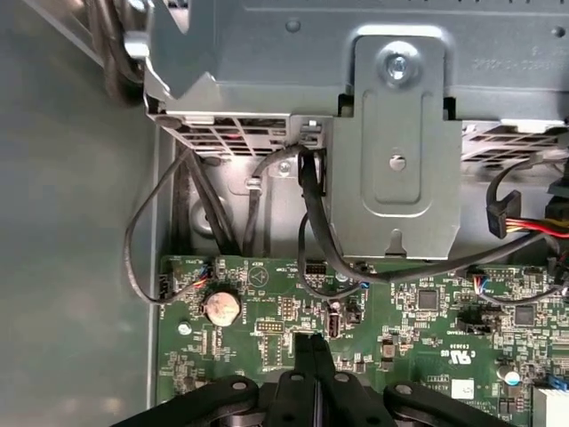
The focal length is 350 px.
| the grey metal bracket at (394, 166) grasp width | 4.9 centimeters. |
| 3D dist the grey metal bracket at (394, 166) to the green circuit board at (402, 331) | 12.4 centimeters. |
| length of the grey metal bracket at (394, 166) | 8.2 centimeters. |
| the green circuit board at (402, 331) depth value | 21.5 centimeters. |
